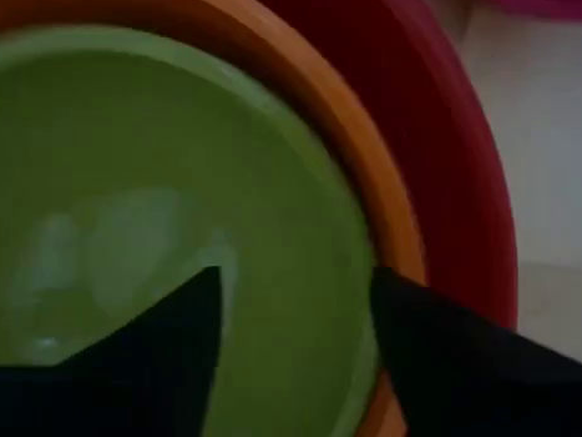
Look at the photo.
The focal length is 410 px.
Comparing the lime green bowl located at [40, 175] with the orange bowl located at [277, 63], the object farther away from the gripper's fingertips is the lime green bowl.
the depth move for the red bowl located at [439, 136] to reach the lime green bowl located at [40, 175], relative to the camera, is farther
The red bowl located at [439, 136], when compared with the orange bowl located at [277, 63] in the photo, sits on the right.
Toward the red bowl located at [439, 136], the orange bowl located at [277, 63] must move in the image in this vertical direction: down.
